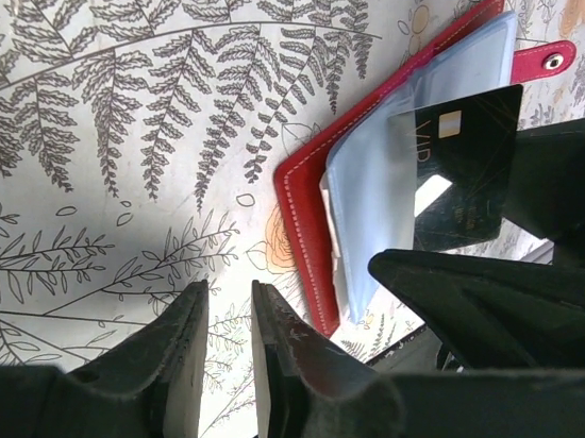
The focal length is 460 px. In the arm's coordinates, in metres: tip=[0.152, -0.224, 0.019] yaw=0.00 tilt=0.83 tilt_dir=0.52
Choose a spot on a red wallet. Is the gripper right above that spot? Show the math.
Red wallet: pixel (544, 61)
Where the gripper would land: (207, 278)
Offset right in the picture ~ 0.241 m
Offset up in the picture ~ 0.051 m
Picture right, in the arm's axes = (cos(yaw), sin(yaw)) = (cos(0.00), sin(0.00)) = (1.000, 0.000)
Picture up, in the arm's axes = (-sin(yaw), cos(yaw)) = (0.000, 1.000)
Move = offset right * picture right + offset up * picture up = 0.241 * (1.000, 0.000) + 0.051 * (0.000, 1.000) = (0.241, 0.051) m
New position = tip + move = (0.152, -0.224) + (0.241, 0.051) = (0.393, -0.173) m
Length of the move = sqrt(0.241**2 + 0.051**2) = 0.246 m
Lined up (within 0.02 m)? 0.246 >= 0.02, so no
